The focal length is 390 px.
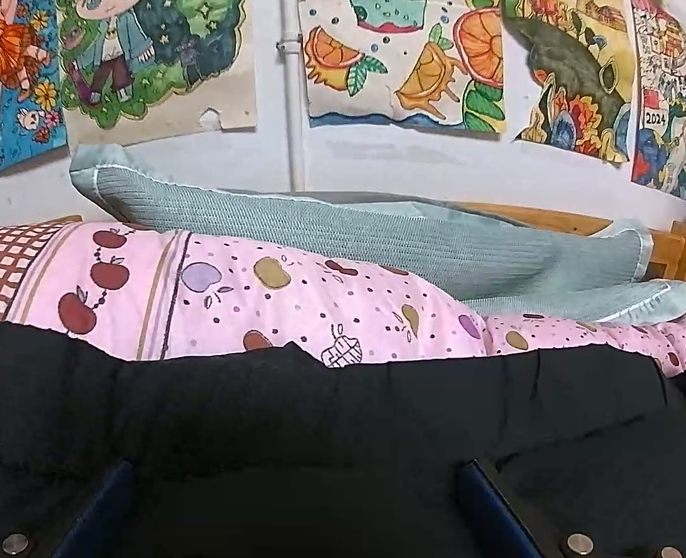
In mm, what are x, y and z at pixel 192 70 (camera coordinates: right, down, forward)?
(-167, -260, 393)

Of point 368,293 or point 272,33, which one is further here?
point 272,33

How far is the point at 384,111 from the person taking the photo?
0.449 metres

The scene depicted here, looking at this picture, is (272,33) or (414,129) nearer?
(272,33)

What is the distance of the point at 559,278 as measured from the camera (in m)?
0.395

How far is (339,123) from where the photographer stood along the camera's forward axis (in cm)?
45.1

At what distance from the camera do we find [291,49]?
0.398 meters

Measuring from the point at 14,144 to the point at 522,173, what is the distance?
0.714 meters

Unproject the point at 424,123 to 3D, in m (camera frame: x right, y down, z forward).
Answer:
(0.106, -0.201, 0.461)

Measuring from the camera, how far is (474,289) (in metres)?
0.381

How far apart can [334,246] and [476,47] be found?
34.2 cm

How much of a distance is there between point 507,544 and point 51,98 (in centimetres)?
59.9

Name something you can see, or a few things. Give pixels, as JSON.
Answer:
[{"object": "pink quilt", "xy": [304, 307]}, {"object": "black garment", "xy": [304, 419]}]

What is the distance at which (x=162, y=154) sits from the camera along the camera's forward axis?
43.5 cm

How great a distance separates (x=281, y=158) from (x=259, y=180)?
0.040 metres

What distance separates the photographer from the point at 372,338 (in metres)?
0.183

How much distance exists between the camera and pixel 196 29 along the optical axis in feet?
1.218
